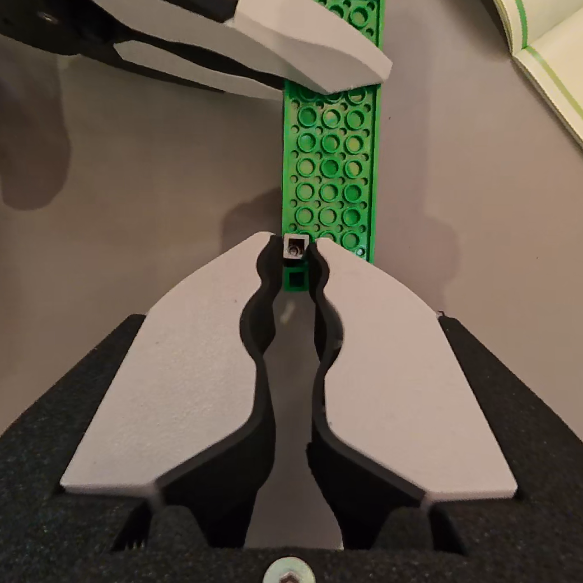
Can you tell how far the point at (x=162, y=240) is from the camera?
(A) 195 millimetres
(B) 110 millimetres
(C) 346 millimetres
(A)

what is the distance from camera to the point at (x=512, y=51) minus the distance to the point at (x=77, y=472)
(A) 49 millimetres
(B) 223 millimetres
(C) 105 millimetres
(C)

The point at (x=315, y=486) or the point at (x=538, y=479), farther from camera?
(A) the point at (x=538, y=479)
(B) the point at (x=315, y=486)
(B)

Less than 400 millimetres between the lens and the point at (x=457, y=208)?
(A) Yes
(B) No
(A)

